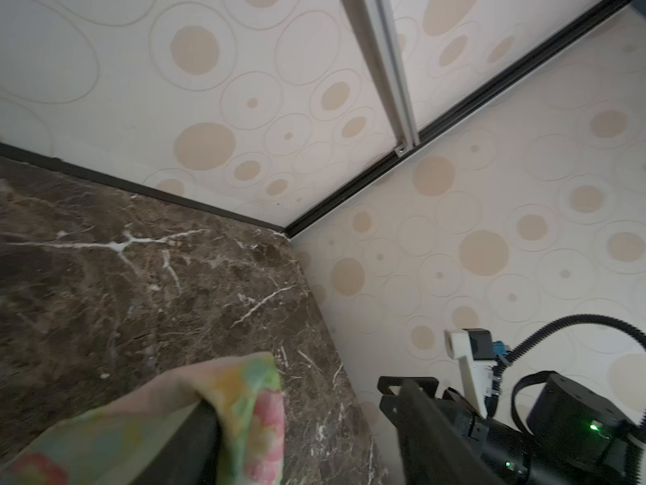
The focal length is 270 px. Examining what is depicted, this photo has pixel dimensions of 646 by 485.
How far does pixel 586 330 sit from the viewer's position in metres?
0.593

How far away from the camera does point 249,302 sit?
0.512 metres

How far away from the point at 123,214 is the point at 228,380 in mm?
386

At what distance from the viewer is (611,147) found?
0.599m

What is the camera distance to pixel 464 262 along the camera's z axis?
68.9 centimetres

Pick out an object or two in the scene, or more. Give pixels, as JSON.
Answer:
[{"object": "skirt", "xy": [248, 399]}]

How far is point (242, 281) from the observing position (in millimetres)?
525

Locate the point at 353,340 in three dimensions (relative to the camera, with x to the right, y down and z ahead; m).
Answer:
(0.086, 0.263, 0.786)

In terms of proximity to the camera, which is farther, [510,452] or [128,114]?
[128,114]

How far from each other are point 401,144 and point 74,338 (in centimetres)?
74.2

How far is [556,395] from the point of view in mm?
292

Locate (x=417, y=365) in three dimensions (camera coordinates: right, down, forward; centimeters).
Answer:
(24.3, 29.7, 71.4)

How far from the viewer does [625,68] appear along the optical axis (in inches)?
23.71

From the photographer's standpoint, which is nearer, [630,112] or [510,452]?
[510,452]

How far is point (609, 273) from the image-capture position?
1.910ft

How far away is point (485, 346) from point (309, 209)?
0.606 meters

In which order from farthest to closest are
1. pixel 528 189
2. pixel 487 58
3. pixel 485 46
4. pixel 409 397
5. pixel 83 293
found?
1. pixel 528 189
2. pixel 487 58
3. pixel 485 46
4. pixel 83 293
5. pixel 409 397

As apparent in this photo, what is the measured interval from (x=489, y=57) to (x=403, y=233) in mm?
408
